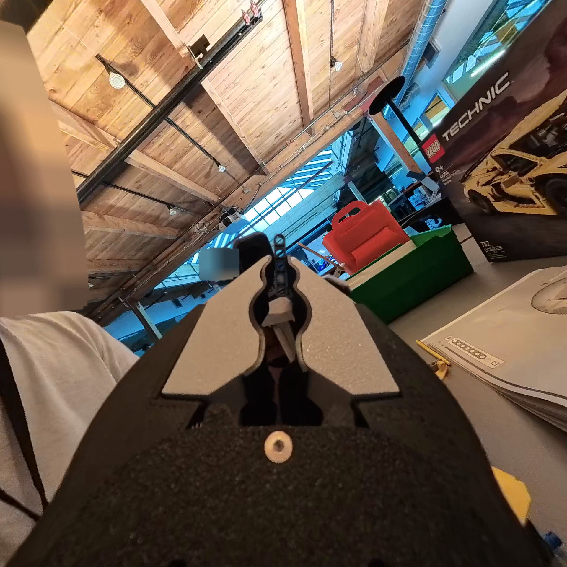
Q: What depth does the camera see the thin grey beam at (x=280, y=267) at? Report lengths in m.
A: About 0.139 meters from the camera.
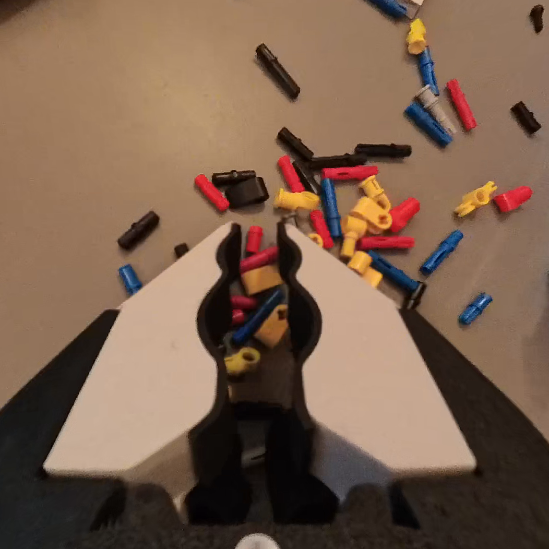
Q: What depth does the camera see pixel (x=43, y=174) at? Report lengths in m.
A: About 0.140 meters from the camera.
